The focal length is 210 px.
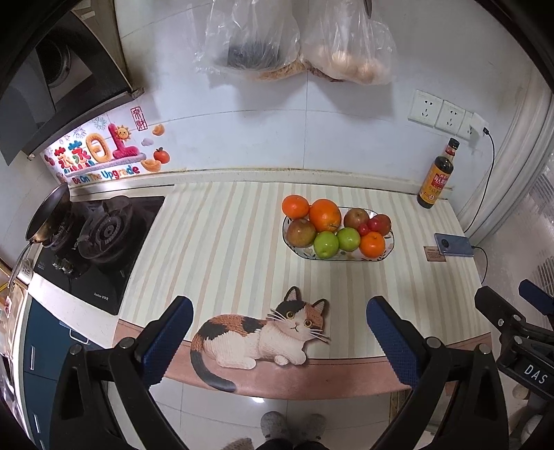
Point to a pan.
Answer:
[45,215]

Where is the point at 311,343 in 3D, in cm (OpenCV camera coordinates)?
(6.4, 20.9, 36.7)

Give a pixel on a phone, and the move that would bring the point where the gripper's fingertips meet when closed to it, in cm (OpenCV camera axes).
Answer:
[454,245], offset (52.0, -0.5, 34.0)

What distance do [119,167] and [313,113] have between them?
27.04 inches

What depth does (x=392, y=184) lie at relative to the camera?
58.4 cm

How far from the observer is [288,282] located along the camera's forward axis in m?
0.444

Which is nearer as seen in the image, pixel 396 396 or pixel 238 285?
pixel 238 285

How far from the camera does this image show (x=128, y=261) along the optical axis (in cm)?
47.3

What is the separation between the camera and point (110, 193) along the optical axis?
0.657 metres

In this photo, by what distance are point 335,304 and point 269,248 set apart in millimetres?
196

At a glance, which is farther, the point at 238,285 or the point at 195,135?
the point at 195,135

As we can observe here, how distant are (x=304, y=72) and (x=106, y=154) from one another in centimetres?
70.1

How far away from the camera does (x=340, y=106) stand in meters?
0.419

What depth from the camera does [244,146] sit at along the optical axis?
541mm

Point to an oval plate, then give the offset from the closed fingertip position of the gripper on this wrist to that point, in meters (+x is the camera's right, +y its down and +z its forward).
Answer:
(390, 248), offset (0.265, -0.004, 0.325)

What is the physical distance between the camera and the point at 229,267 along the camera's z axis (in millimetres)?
469

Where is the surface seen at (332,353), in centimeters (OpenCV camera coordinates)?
(10.4, 22.8, 35.2)

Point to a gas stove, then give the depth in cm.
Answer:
(100, 235), 50.1 cm

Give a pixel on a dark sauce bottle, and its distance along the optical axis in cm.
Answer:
(437, 175), 46.3 cm

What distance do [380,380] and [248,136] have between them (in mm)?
646

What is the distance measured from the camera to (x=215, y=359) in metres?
0.349

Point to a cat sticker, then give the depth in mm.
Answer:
[263, 332], 382 mm
